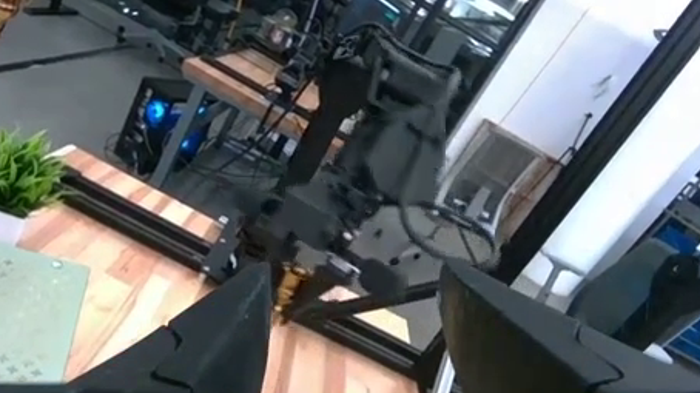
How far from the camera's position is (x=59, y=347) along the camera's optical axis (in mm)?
370

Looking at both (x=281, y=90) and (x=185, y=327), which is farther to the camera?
(x=281, y=90)

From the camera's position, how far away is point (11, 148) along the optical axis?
56.9 centimetres

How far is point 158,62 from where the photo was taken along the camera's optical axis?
474.7 cm

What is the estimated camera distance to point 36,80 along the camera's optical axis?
3114 mm

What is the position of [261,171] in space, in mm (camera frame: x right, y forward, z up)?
(-603, 3348, 166)

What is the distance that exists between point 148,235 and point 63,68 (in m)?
3.417

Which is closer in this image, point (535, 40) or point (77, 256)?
point (77, 256)

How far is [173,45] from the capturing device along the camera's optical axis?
186.00 inches

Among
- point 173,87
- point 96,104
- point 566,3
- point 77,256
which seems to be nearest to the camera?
point 77,256

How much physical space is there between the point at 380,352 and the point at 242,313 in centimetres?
83.9

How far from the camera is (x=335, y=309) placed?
83.9 cm

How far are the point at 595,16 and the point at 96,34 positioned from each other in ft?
14.271

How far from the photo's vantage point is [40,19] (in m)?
4.150

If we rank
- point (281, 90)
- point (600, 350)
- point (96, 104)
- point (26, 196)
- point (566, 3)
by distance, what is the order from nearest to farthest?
point (600, 350) < point (26, 196) < point (281, 90) < point (96, 104) < point (566, 3)

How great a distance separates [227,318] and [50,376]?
1.163 feet

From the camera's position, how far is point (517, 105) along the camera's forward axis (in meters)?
3.999

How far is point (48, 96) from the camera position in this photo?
301.8 cm

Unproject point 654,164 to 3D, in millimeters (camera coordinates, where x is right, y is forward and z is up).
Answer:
(2143, 3668, 228)

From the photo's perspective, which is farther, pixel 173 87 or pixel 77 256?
pixel 173 87

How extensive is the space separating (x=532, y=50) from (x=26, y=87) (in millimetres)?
3577

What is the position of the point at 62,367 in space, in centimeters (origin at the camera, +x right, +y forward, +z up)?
(-21.7, 35.8, -12.9)

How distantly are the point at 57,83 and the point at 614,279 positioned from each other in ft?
11.630
